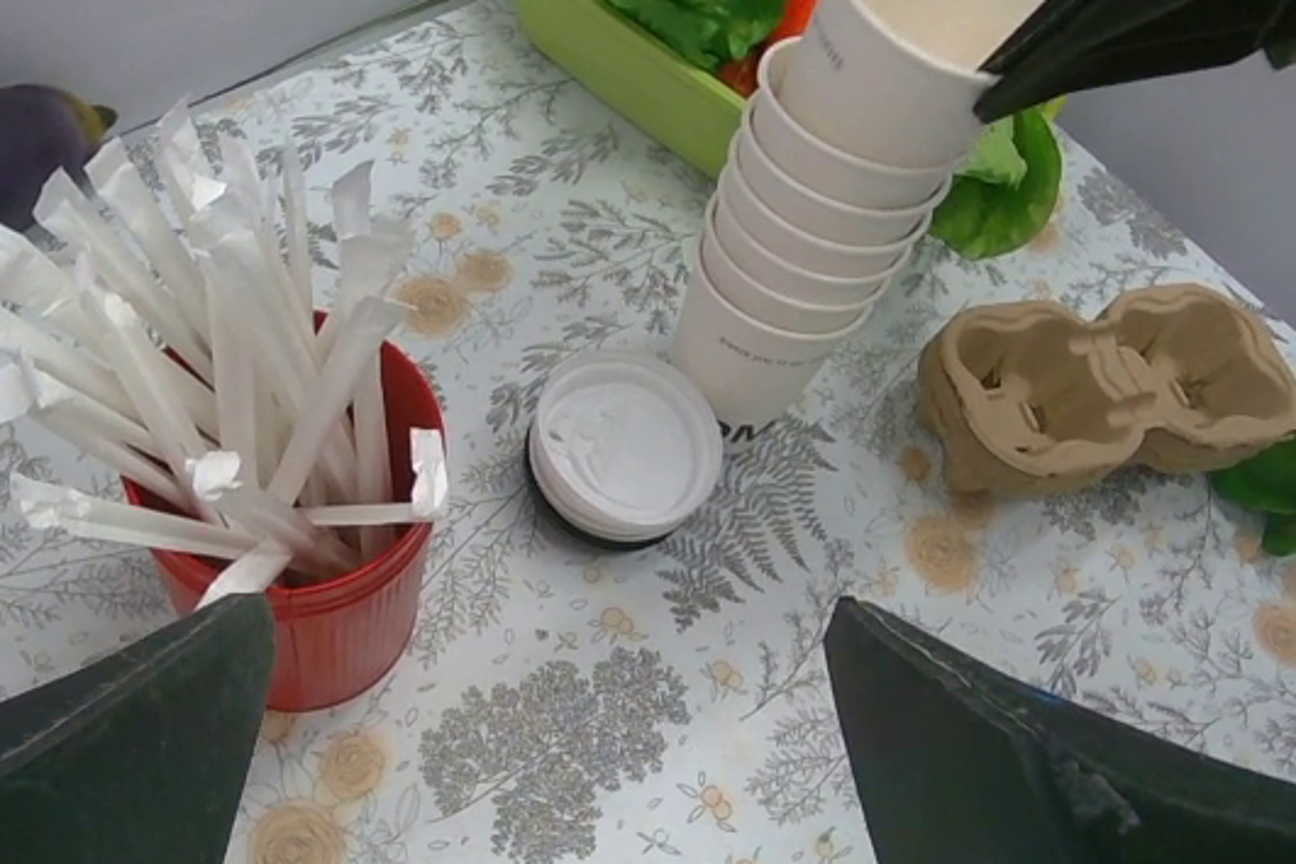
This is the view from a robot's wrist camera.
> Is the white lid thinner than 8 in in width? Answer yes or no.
Yes.
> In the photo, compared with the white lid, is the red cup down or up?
down
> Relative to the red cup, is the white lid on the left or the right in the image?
right
